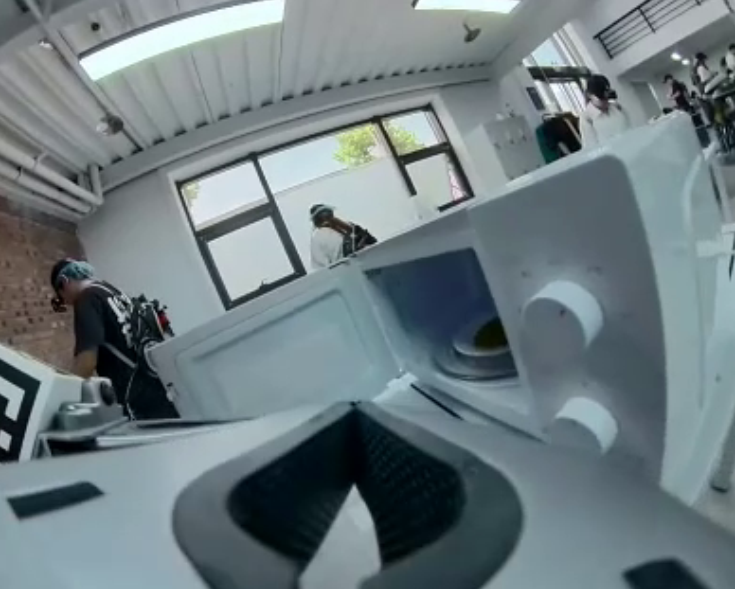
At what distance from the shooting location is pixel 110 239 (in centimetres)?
201.7

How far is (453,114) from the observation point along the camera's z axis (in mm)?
2824

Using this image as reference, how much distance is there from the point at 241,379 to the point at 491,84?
4.279m

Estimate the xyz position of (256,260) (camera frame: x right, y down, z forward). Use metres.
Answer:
(-1.064, -0.315, 2.606)

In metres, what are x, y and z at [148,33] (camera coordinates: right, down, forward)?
(-0.971, -1.123, 0.743)

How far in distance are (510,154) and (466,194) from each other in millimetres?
691

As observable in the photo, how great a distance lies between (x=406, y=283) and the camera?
17.43 inches

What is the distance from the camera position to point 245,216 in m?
2.539

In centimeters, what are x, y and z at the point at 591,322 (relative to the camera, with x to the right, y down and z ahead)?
(9.2, 1.4, 10.1)

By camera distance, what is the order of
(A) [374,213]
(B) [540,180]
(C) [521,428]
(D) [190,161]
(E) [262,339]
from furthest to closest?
(A) [374,213], (D) [190,161], (E) [262,339], (C) [521,428], (B) [540,180]

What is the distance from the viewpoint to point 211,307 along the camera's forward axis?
236.0cm

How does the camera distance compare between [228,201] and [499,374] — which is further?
[228,201]

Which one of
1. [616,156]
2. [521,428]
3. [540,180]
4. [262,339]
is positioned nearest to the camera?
[616,156]

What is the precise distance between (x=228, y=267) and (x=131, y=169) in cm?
128.4

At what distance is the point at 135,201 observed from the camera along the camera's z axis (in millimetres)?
2068

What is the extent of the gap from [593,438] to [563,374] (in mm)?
37

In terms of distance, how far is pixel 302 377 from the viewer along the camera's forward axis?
1.256ft

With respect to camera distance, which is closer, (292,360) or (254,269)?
(292,360)

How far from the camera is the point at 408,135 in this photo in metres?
2.936

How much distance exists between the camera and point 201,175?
2388 millimetres

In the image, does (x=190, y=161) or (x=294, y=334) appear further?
(x=190, y=161)

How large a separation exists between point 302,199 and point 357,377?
257.4cm

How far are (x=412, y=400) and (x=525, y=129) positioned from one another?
3484mm
